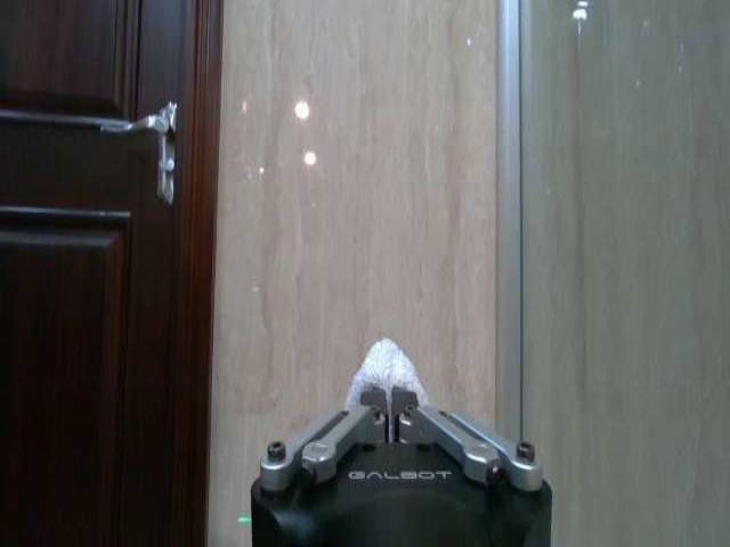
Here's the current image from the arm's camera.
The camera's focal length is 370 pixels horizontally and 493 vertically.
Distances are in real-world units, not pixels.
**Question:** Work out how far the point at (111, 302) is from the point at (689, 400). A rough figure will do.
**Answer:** 117 centimetres

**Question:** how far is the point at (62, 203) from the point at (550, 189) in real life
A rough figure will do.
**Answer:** 96 centimetres

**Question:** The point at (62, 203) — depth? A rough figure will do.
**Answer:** 71 centimetres

